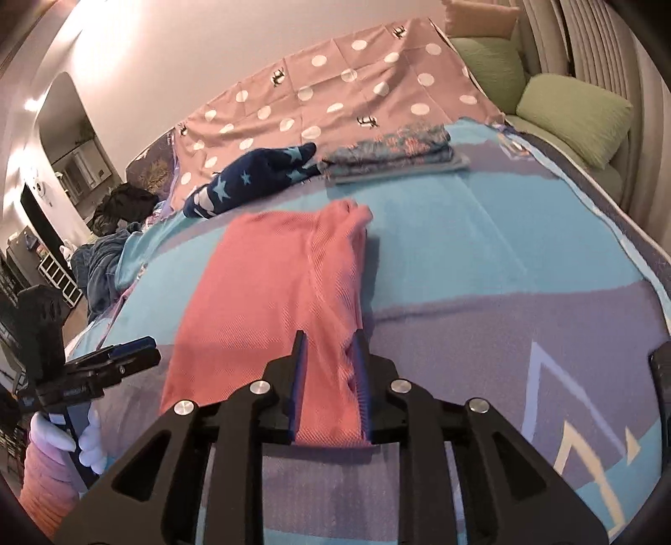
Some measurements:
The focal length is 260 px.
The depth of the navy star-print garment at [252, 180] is 0.456 m.
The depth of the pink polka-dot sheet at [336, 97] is 0.886 m.
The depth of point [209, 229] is 0.481 m.
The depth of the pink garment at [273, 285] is 0.228 m.
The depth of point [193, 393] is 0.170 m.
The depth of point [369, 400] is 0.073 m.
